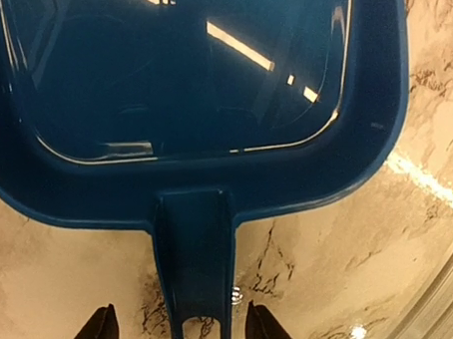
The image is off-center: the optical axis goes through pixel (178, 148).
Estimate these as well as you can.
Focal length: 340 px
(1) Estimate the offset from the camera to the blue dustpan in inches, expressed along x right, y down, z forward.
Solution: [0.0, -0.8, 3.6]
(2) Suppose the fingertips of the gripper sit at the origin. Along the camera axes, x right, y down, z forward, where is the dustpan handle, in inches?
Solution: [0.1, -1.2, -0.3]
